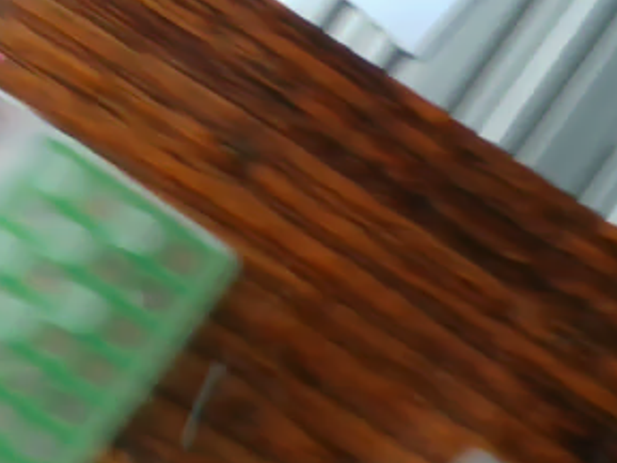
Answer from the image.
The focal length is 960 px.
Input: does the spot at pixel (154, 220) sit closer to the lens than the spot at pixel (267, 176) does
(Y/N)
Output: Y
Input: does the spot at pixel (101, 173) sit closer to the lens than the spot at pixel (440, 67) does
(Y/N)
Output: Y
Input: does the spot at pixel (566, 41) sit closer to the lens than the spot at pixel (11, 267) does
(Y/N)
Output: N
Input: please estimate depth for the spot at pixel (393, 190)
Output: 49.7 cm
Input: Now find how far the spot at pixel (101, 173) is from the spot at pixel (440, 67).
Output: 21.0 cm
